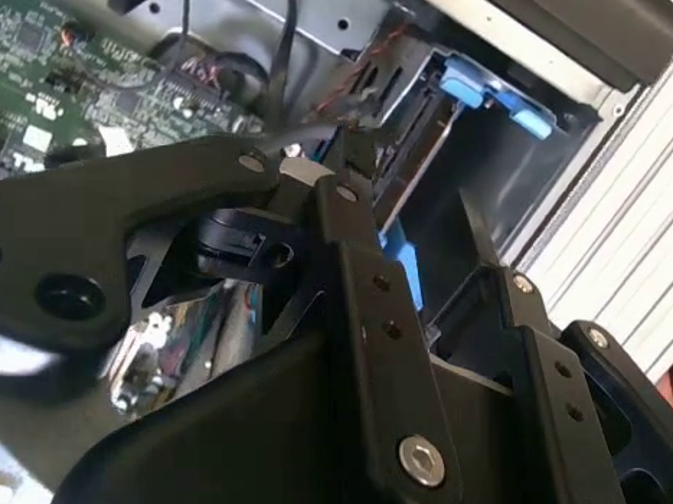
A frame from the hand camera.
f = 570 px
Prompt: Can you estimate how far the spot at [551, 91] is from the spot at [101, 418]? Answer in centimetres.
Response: 19.2 cm.

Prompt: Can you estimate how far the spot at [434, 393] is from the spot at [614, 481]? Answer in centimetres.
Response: 2.8 cm.

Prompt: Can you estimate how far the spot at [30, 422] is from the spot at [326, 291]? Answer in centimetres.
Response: 4.3 cm.

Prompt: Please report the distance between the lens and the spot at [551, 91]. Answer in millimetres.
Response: 206 mm.

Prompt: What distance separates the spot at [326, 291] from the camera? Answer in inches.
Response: 3.6 in.

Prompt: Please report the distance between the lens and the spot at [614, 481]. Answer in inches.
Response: 3.0 in.

